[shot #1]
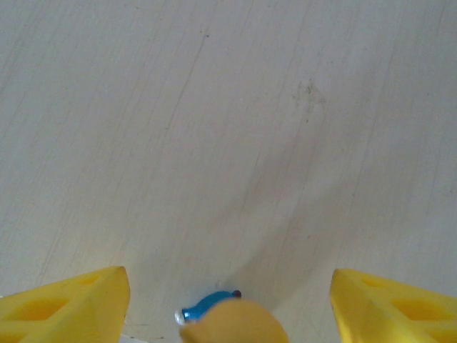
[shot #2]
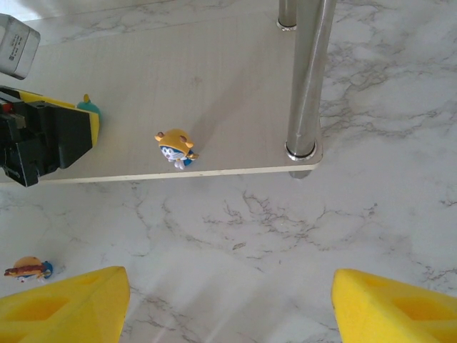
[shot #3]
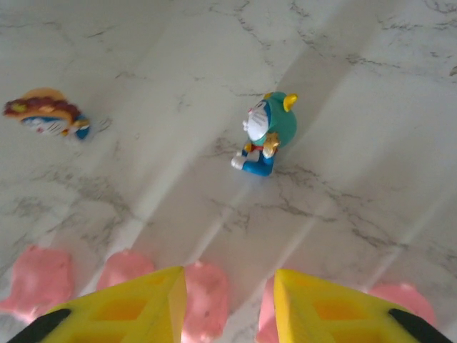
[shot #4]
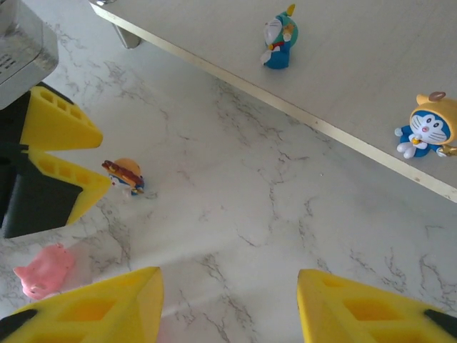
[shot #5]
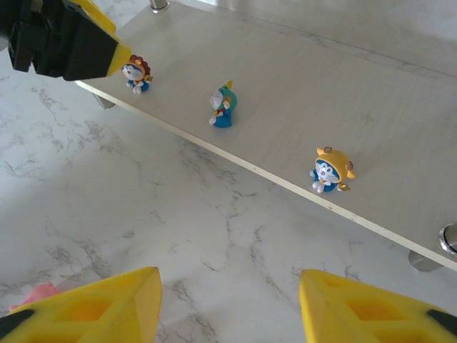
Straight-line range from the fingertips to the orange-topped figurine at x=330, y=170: 171 mm.
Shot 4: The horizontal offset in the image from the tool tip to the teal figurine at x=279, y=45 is 39 mm to the right.
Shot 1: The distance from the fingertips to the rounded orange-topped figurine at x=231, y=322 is 23 mm.
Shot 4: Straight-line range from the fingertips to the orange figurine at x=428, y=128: 157 mm.
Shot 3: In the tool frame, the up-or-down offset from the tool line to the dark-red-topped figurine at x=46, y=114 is 36 mm up.
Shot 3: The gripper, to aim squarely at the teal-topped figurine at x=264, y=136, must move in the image up.
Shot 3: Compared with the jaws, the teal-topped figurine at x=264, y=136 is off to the right.
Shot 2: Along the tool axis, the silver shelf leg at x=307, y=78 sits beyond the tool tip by 110 mm.
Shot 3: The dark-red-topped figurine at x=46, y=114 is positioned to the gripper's left.
